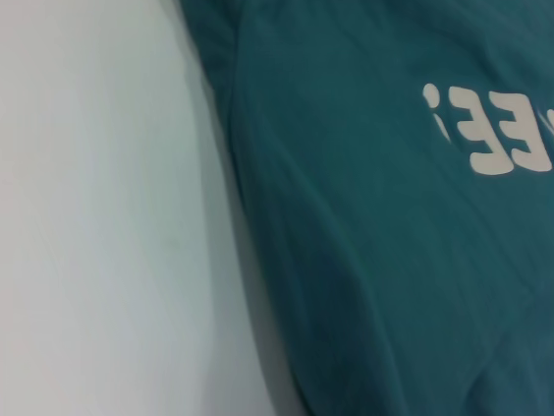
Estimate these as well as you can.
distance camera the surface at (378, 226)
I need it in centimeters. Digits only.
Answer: 25.1
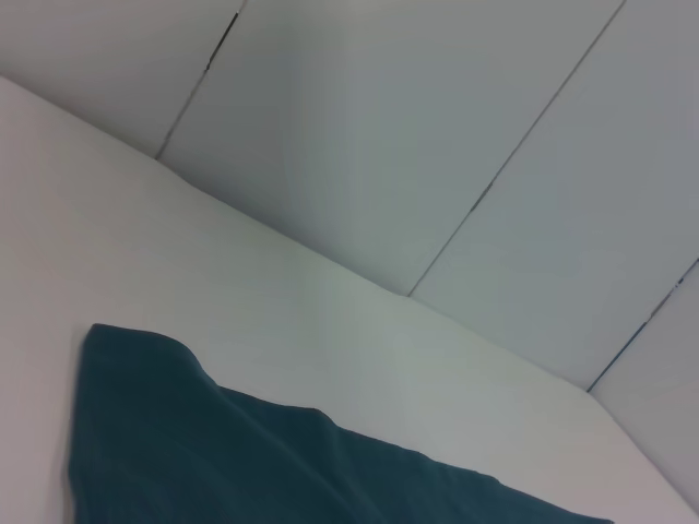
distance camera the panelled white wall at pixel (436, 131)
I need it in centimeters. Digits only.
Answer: 85.4
